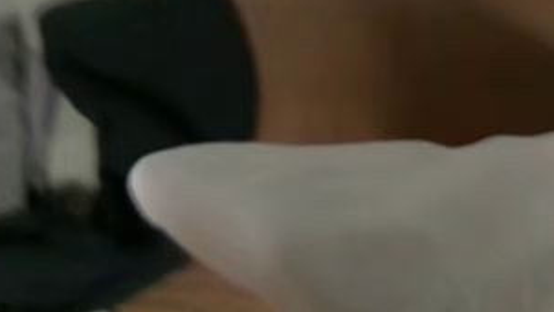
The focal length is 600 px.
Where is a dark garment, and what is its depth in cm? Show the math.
Pixel: (147, 52)
Endpoints: (98, 137), (255, 85)
Apparent span = √((255 - 98)² + (137 - 85)²) = 165 px
Real span ≈ 10.1 cm
Distance = focal length × real span / apparent span = 600 × 10.1 / 165 = 36.7 cm
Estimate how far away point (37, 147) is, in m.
0.37
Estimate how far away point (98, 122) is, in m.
0.36
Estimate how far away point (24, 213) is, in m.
0.35
